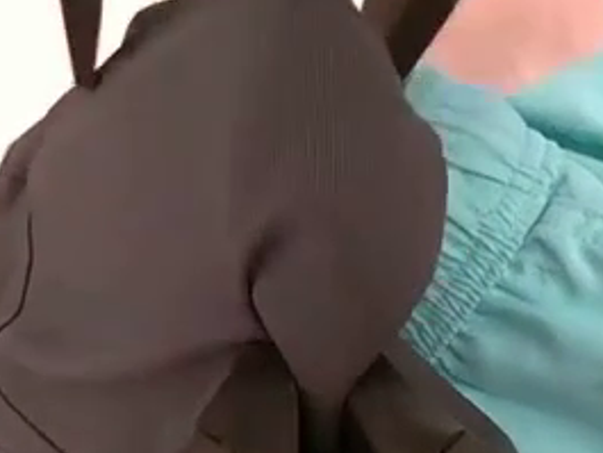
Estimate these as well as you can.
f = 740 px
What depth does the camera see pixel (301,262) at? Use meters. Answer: 0.093 m
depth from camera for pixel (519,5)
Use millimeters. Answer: 247 mm
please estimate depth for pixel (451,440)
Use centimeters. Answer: 7.2 cm
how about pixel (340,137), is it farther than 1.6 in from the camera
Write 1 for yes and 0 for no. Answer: 1
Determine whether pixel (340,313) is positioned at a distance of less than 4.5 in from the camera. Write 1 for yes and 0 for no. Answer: 1
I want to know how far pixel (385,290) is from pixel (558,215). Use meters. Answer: 0.109 m
